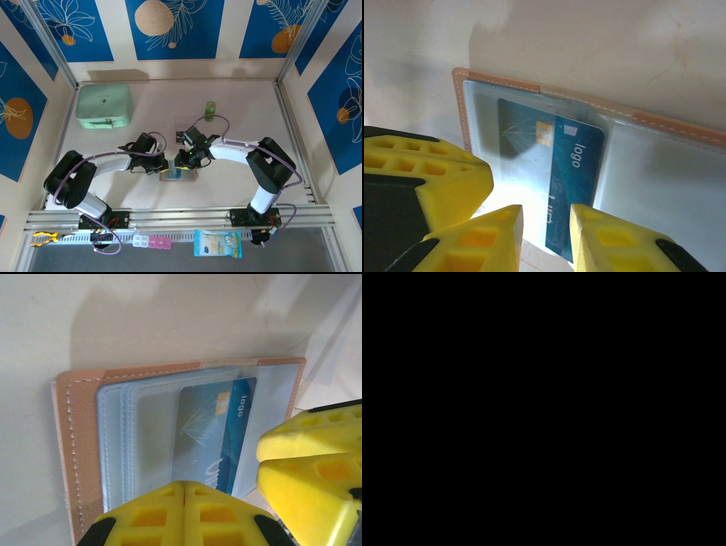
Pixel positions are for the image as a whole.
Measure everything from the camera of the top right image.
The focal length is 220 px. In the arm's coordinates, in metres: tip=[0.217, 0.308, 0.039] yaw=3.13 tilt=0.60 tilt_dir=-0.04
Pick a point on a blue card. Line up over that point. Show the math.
Blue card: pixel (576, 170)
Going straight down, the gripper lands at: (566, 194)
Offset right in the picture ≈ 0.004 m
Offset up in the picture ≈ 0.015 m
Picture right, in the arm's axes = (cos(yaw), sin(yaw)) = (cos(3.13), sin(3.13)) = (-1.000, 0.012)
Picture up, in the arm's axes = (-sin(yaw), cos(yaw)) = (-0.012, -1.000)
Move = offset right · picture right + offset up · picture up = 0.004 · (-1.000, 0.012) + 0.015 · (-0.012, -1.000) = (-0.004, -0.015) m
Target = tip + move = (0.217, 0.308) + (-0.004, -0.015) = (0.213, 0.293) m
Length of the move = √((-0.004)² + (-0.015)²) = 0.016 m
Already lined up (within 0.02 m)? 0.016 < 0.02, so yes
